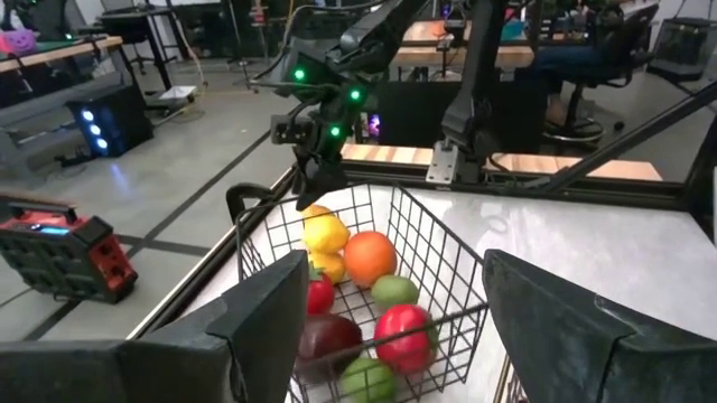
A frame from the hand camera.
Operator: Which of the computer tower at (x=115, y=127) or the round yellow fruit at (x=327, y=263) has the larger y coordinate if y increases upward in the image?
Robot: the computer tower
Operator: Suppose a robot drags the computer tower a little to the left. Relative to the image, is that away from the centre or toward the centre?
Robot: away from the centre
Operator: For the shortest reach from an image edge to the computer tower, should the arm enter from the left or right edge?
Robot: left
